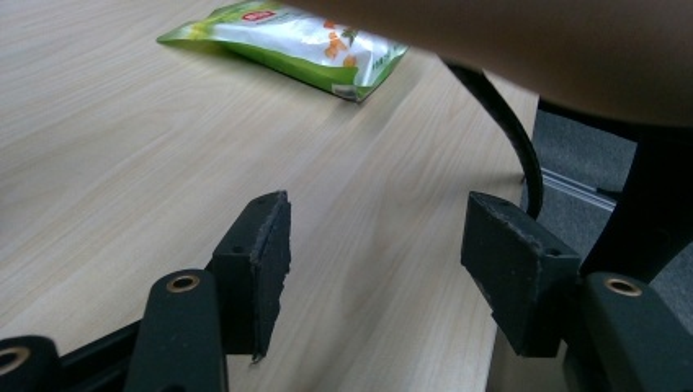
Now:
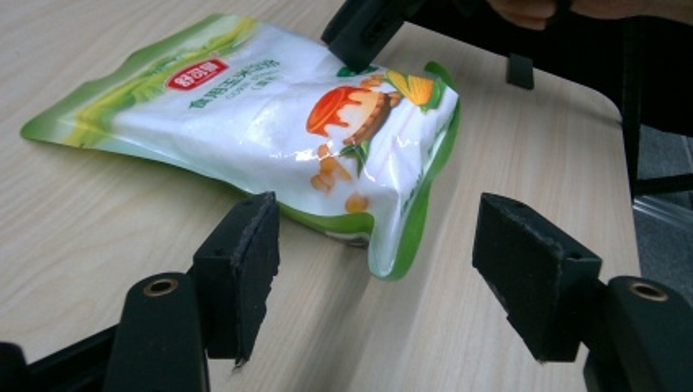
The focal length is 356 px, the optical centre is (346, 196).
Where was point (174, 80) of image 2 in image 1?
[245, 16]
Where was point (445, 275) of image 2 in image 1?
[402, 118]
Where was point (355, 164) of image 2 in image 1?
[349, 40]
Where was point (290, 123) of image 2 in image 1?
[314, 25]
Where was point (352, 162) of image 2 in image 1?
[347, 39]
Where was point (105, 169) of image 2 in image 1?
[204, 58]
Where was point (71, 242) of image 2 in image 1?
[189, 83]
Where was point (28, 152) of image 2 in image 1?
[161, 48]
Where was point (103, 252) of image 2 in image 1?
[206, 89]
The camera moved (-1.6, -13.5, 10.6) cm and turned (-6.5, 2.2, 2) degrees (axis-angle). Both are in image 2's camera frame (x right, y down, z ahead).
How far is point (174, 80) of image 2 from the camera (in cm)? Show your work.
Match in image 1: (245, 16)
Lens distortion: small
Corrected for the turn = (245, 16) rotated by (6.5, -2.2, -2) degrees = (215, -36)
Parallax in y = -36 - 80 = -116 px
Pixels from centre = -36 - 196 = -232 px
Depth = (focal length × move down - pixels from centre × move ahead) / parallax = (356 × (-13.5) - (-232) × 10.6) / (-116) = (-4806 - (-2459.2)) / (-116) = -2346.8 / (-116) = 20.2 cm
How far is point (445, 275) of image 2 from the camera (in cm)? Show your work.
Match in image 1: (402, 118)
Lens distortion: small
Corrected for the turn = (402, 118) rotated by (6.5, -2.2, -2) degrees = (386, 73)
Parallax in y = 73 - 275 = -202 px
Pixels from centre = 73 - 196 = -123 px
Depth = (focal length × move down - pixels from centre × move ahead) / parallax = (356 × (-13.5) - (-123) × 10.6) / (-202) = (-4806 - (-1303.8)) / (-202) = -3502.2 / (-202) = 17.3 cm
